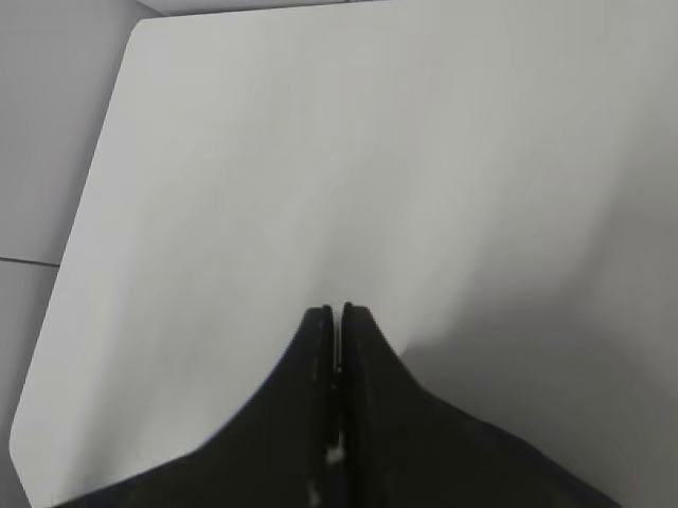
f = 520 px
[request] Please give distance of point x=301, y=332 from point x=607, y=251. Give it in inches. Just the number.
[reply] 8
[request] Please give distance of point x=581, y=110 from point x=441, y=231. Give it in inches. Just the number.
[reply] 4
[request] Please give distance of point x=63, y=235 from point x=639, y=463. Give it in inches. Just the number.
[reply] 30
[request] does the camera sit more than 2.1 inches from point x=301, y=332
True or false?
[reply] true
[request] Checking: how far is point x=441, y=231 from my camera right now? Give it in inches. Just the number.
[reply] 12
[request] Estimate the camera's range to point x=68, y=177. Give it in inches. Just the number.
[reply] 29
